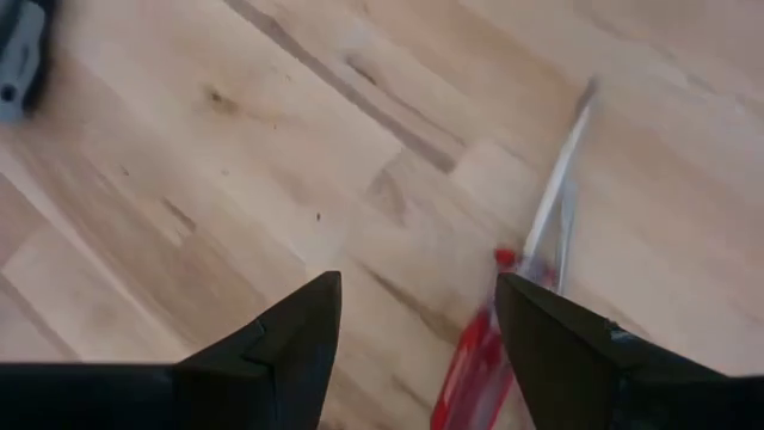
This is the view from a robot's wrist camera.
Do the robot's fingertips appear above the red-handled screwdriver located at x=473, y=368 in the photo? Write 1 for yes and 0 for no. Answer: 1
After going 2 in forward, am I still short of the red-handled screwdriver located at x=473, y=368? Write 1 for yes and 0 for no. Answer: 1
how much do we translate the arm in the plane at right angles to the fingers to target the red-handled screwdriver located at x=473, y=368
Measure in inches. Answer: right: 1.4 / down: 3.5
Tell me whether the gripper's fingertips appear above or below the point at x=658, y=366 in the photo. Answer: above
